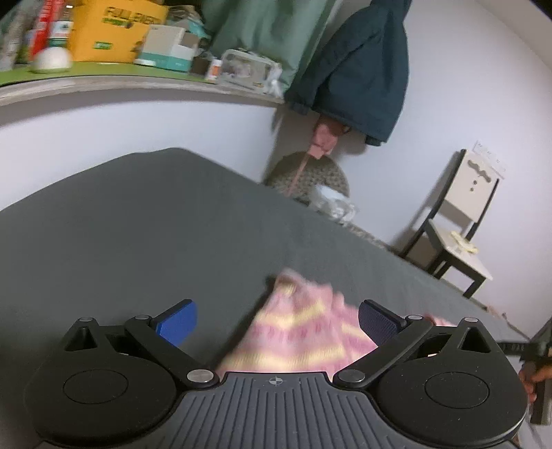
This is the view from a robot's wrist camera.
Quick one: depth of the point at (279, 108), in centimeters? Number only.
116.0
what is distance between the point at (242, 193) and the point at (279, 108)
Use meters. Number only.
0.909
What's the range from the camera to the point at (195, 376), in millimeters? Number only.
62
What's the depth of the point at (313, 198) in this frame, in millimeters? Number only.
1311
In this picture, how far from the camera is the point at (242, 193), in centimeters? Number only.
45.3
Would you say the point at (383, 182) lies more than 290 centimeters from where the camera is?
nope
